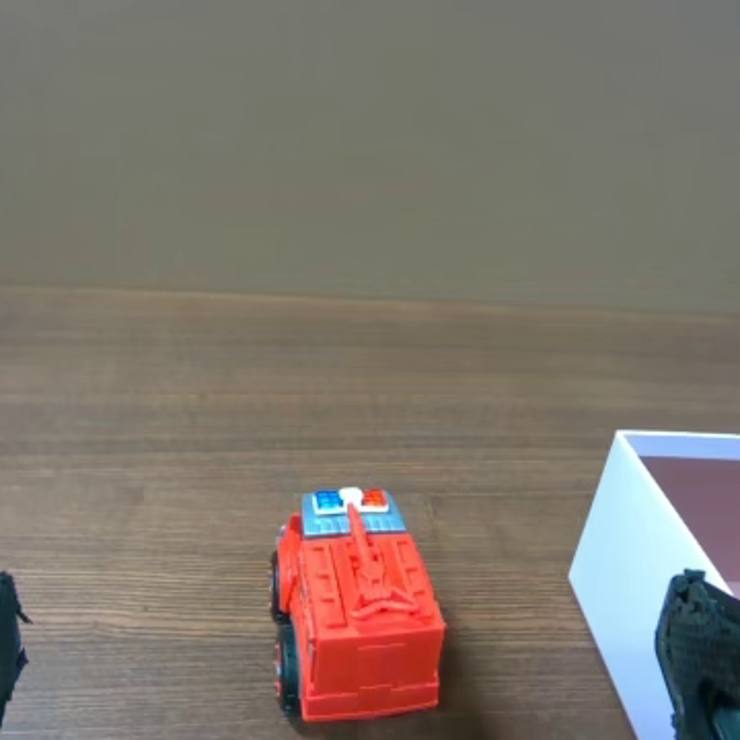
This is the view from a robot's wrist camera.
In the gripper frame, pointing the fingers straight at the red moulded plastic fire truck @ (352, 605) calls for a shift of 4 mm right and 104 mm down.
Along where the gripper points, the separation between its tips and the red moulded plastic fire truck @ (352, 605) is 103 mm.
